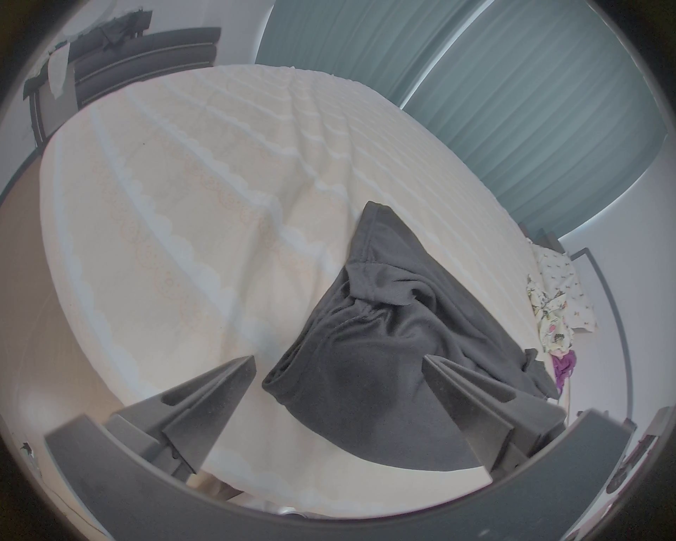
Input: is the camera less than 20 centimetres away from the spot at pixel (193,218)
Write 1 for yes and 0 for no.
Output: 1
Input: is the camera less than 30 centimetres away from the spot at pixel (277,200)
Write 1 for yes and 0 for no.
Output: 1
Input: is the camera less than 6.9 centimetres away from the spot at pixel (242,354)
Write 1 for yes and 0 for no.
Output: 0
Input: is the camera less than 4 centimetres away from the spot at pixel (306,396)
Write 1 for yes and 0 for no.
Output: 0
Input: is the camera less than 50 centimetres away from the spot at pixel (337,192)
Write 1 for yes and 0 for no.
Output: 1
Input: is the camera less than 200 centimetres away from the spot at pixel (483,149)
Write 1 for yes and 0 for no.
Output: 1
